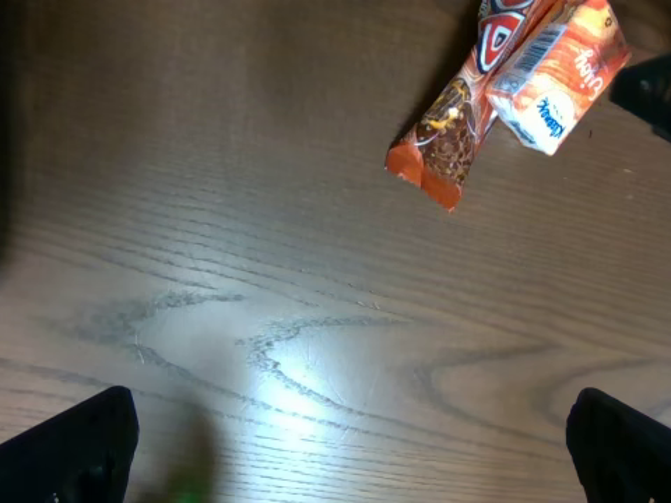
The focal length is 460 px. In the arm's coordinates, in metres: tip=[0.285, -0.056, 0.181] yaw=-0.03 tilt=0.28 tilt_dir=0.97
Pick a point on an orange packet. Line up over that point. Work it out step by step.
Orange packet: at (552, 77)
Going straight down, the gripper lands at: (299, 239)
Gap right in the image ≈ 0.129 m
Gap up in the image ≈ 0.093 m
Image right, in the arm's axes = (cos(yaw), sin(yaw)) = (cos(-0.03), sin(-0.03)) = (1.000, -0.030)
Image up, in the arm's axes = (-sin(yaw), cos(yaw)) = (0.030, 1.000)
Move = gap right × image right + gap up × image up = 0.129 × (1.000, -0.030) + 0.093 × (0.030, 1.000) = (0.132, 0.089) m
New position = tip + move = (0.285, -0.056) + (0.132, 0.089) = (0.417, 0.033) m
Distance to move = √(0.132² + 0.089²) = 0.159 m
Lined up before the move (within 0.02 m)? 0.159 ≥ 0.02, so no
